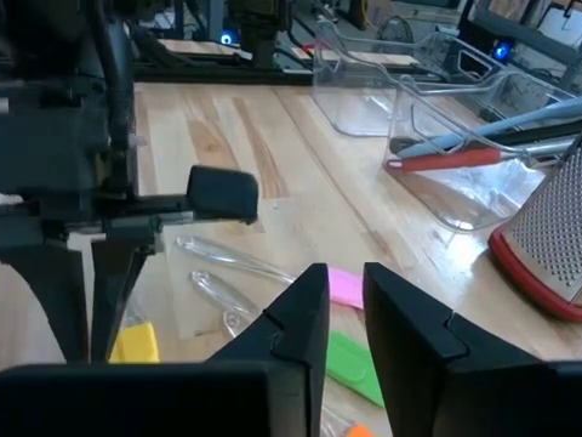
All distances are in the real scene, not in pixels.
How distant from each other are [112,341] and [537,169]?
578mm

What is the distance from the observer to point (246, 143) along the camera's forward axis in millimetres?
483

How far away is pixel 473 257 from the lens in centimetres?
38.1

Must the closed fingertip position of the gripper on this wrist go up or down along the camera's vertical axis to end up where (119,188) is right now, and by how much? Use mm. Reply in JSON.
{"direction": "up", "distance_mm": 33}

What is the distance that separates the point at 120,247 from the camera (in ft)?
0.681

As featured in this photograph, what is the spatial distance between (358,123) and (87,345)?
45.5 cm

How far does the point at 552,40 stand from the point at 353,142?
342.7 centimetres

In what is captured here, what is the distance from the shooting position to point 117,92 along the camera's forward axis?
0.202 metres

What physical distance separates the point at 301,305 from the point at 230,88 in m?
0.572

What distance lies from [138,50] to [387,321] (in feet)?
1.881

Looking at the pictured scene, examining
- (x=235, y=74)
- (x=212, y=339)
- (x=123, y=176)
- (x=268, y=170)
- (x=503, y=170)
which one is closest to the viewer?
(x=123, y=176)

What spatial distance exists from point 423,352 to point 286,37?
0.667m

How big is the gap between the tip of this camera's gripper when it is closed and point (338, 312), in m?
0.210

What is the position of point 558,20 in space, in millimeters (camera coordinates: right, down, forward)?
(2149, -1594, 2999)

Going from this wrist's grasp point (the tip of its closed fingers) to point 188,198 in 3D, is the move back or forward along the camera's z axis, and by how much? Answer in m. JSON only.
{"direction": "forward", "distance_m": 0.109}

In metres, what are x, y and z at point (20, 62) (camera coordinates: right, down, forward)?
(-0.122, -0.071, 0.186)

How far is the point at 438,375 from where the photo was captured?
5.8 centimetres

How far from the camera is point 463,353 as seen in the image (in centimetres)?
5.9

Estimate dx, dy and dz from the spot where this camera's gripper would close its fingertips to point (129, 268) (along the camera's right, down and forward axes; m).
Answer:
(-0.101, 0.008, 0.102)

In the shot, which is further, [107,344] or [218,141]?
[218,141]

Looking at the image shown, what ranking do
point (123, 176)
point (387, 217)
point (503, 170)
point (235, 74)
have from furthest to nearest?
1. point (235, 74)
2. point (503, 170)
3. point (387, 217)
4. point (123, 176)

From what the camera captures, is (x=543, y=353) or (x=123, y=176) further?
(x=543, y=353)

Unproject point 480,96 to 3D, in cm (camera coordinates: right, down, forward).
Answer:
(27.2, -17.4, 54.5)

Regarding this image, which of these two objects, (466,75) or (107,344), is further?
(466,75)

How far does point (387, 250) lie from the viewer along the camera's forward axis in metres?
0.373

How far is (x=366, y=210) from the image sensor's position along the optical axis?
1.365 ft

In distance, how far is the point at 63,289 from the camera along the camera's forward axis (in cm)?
20.9
